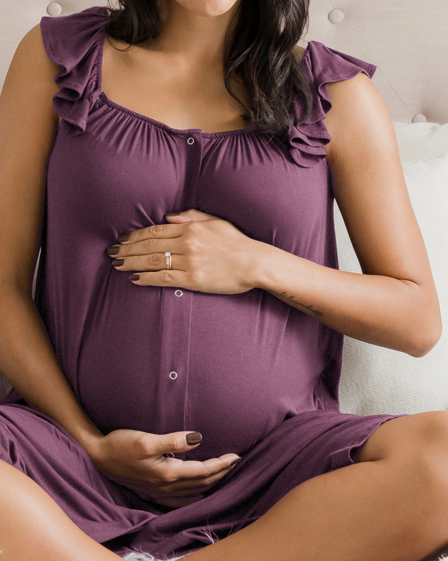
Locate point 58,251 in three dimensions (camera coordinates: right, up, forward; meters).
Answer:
(-0.27, 0.05, 1.24)

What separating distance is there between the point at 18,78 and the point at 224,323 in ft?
1.77

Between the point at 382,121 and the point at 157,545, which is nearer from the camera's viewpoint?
the point at 157,545

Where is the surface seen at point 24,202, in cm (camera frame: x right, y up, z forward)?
(-33, 13, 127)

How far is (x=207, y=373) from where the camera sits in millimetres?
1185

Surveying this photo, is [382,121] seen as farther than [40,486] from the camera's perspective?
Yes

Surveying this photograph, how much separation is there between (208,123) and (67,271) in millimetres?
332

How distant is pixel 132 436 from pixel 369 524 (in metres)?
0.35

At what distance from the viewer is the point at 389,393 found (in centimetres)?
139

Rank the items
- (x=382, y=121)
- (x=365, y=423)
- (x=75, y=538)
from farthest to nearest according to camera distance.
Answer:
(x=382, y=121) → (x=365, y=423) → (x=75, y=538)

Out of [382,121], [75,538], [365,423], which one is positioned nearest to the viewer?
[75,538]

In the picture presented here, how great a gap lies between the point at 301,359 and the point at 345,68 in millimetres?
501

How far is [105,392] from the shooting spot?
1205 millimetres

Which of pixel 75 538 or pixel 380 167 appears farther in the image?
pixel 380 167

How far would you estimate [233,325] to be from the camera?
3.97ft

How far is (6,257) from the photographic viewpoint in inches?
49.9

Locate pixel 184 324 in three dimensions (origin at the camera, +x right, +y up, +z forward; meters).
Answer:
(-0.06, -0.07, 1.18)

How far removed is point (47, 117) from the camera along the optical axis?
4.17 feet

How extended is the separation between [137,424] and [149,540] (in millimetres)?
166

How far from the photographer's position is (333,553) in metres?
1.02

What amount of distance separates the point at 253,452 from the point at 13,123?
25.7 inches

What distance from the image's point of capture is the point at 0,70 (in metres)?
1.79

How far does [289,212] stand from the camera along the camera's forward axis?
1.24 meters
